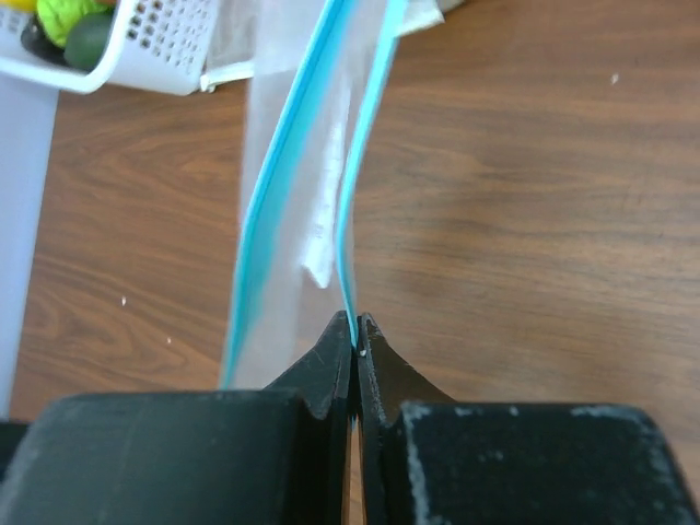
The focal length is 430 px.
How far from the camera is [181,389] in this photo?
0.41 meters

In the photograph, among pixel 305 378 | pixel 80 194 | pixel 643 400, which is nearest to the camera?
pixel 305 378

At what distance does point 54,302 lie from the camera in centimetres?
53.6

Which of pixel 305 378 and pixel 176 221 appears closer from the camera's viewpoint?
pixel 305 378

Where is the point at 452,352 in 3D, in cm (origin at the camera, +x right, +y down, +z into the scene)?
(6.0, 5.4, 27.8)

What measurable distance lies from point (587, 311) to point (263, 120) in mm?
290

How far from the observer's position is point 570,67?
0.832 ft

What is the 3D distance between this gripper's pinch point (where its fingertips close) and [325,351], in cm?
4.6

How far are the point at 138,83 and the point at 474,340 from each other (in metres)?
0.35

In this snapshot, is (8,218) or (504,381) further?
(8,218)

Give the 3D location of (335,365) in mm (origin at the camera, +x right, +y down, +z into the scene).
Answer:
(-5, 21, 95)

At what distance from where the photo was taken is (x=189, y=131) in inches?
16.74

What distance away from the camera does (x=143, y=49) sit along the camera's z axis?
34.1 centimetres

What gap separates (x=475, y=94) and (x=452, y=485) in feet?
0.96

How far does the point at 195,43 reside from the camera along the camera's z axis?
1.274 feet

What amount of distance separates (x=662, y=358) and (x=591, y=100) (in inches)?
5.85

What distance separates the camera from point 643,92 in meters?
0.23

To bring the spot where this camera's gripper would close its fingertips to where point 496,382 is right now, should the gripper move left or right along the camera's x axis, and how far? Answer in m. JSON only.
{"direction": "right", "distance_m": 0.085}

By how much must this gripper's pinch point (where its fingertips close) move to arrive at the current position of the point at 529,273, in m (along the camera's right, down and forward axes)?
(0.104, -0.015, 0.108)

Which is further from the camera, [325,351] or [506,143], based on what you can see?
[506,143]

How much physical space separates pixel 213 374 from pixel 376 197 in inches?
8.53

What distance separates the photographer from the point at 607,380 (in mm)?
233

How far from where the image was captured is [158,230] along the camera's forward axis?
0.44 m

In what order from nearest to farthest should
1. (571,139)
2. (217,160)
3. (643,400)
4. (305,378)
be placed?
(305,378) → (643,400) → (571,139) → (217,160)

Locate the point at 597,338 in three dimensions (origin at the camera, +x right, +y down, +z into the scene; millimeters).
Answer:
(133, 38, 237)

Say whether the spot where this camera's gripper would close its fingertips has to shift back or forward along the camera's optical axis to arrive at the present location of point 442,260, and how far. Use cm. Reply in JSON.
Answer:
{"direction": "forward", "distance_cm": 13.6}

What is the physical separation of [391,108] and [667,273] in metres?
0.20
